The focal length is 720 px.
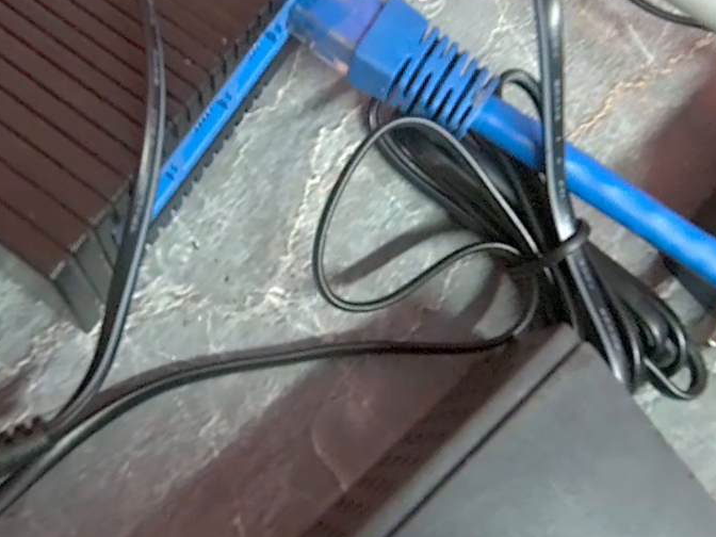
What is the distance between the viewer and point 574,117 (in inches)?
6.01

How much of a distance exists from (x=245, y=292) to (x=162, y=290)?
0.01m

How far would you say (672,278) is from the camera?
149 mm

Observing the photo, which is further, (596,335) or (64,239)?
(596,335)

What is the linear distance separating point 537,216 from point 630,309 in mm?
21

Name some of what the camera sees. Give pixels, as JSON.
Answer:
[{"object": "blue cable", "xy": [411, 55]}]

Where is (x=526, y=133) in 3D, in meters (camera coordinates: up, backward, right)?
(0.021, -0.122, 0.027)

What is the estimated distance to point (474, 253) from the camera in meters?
0.14

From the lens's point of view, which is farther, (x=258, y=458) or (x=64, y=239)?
(x=258, y=458)

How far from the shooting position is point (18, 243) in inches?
3.51

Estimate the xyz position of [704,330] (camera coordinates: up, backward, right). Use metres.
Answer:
(-0.011, -0.146, 0.065)

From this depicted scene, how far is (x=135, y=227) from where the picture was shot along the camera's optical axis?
0.318 ft

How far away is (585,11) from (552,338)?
0.08 metres

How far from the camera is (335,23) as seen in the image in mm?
117

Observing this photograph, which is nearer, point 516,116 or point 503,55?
point 516,116

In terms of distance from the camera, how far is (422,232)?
0.14 m

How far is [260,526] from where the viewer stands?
0.12m

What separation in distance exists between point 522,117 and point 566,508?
2.25 inches
